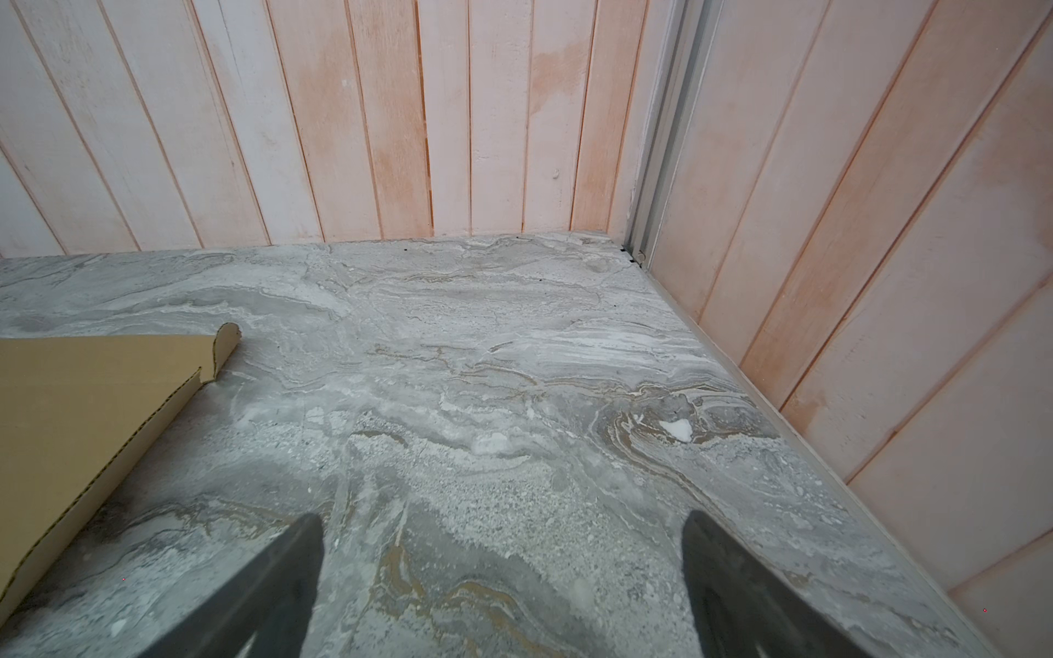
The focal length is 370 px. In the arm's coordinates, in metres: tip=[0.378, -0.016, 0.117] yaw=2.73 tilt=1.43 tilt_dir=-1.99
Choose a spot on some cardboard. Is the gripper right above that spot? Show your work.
Cardboard: at (93, 393)
Going straight down, the gripper lands: below the image
Error right in the image ≈ -0.289 m
Error up in the image ≈ 0.145 m
Image right, in the arm's axes = (cos(yaw), sin(yaw)) = (cos(2.73), sin(2.73)) = (-0.916, 0.400)
Image up, in the arm's axes = (-sin(yaw), cos(yaw)) = (-0.400, -0.916)
Move = error right · image right + error up · image up = -0.289 · (-0.916, 0.400) + 0.145 · (-0.400, -0.916) = (0.207, -0.248) m
Target = tip + move = (0.378, -0.016) + (0.207, -0.248) = (0.585, -0.264) m
Length of the move = √(0.207² + (-0.248)²) = 0.323 m
Lined up (within 0.02 m)? 0.323 ≥ 0.02, so no
